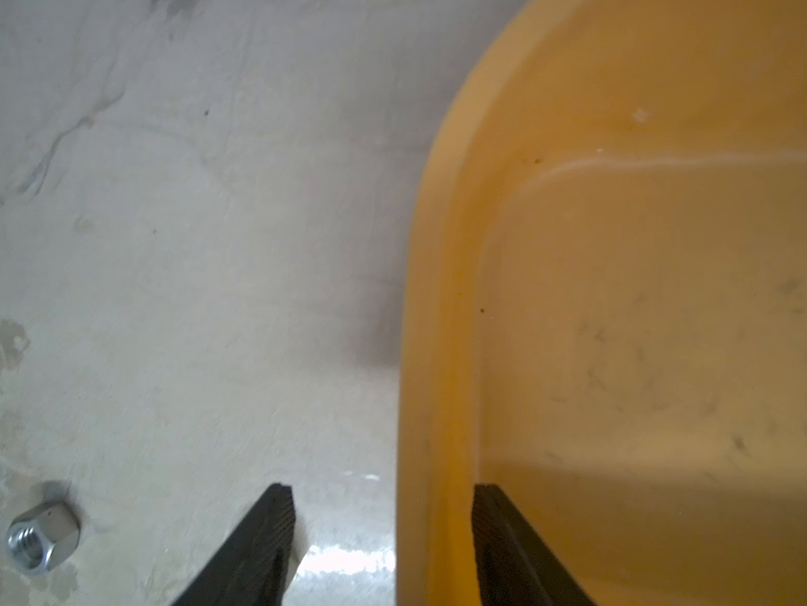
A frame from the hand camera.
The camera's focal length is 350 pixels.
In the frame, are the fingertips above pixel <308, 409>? No
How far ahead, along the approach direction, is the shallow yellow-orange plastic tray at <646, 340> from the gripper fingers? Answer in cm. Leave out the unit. 3.5
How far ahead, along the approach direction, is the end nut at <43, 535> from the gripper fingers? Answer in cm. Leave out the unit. 3.0
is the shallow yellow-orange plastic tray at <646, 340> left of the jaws No
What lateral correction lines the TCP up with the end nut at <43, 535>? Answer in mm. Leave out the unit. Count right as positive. -146
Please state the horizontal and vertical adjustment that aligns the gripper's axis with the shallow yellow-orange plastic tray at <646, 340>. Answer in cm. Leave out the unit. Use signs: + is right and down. 8.4, -2.9
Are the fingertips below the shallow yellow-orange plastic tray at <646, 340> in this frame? Yes
